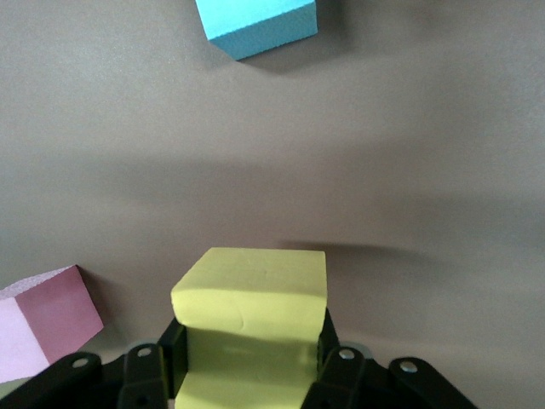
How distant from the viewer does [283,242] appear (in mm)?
254

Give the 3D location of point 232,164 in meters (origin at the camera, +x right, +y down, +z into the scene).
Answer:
(-0.031, -0.033, 0.246)

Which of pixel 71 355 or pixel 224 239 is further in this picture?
pixel 224 239

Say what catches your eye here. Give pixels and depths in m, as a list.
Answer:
- yellow-green block (253, 298): 0.129 m

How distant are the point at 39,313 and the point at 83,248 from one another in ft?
0.19

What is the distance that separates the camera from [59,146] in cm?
26.2

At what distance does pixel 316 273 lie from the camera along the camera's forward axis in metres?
0.15

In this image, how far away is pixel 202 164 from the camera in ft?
0.82

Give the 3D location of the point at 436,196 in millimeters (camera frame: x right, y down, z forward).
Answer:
(113, -8, 230)

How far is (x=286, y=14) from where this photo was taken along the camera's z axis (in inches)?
6.61

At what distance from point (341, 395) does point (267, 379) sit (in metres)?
0.06

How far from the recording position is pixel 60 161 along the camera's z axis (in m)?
0.27

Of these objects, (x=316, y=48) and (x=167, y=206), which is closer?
(x=316, y=48)

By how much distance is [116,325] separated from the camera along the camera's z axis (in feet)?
0.96

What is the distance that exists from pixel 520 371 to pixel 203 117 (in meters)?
0.31

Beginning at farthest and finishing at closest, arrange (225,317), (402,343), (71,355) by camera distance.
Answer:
1. (402,343)
2. (225,317)
3. (71,355)

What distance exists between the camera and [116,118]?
25.1cm

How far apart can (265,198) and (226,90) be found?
8.2cm
